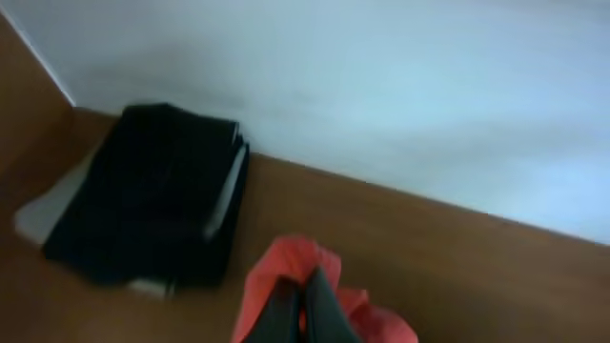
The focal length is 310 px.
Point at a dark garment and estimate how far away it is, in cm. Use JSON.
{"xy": [126, 237], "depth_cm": 46.6}
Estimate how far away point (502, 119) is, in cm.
40.4
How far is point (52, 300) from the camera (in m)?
0.45
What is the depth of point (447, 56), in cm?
36.0
